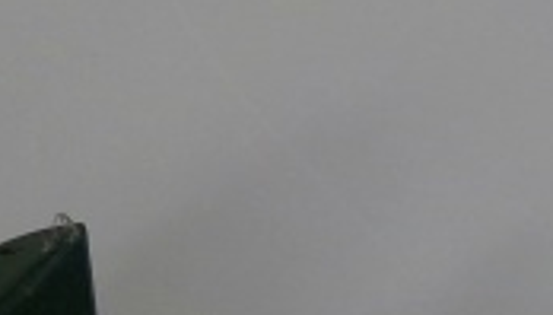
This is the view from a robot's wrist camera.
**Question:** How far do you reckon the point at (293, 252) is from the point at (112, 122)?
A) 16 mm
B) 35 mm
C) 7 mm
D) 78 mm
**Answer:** D

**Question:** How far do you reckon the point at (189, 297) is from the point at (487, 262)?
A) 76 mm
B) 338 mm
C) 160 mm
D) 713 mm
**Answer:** A

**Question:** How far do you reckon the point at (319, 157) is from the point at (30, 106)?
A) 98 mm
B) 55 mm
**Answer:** A

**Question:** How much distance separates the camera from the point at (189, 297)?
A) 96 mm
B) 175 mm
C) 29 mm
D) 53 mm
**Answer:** B

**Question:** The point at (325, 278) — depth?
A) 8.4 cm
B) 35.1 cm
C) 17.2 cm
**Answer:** C

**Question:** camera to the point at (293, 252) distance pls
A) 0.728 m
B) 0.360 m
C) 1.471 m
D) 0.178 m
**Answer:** D

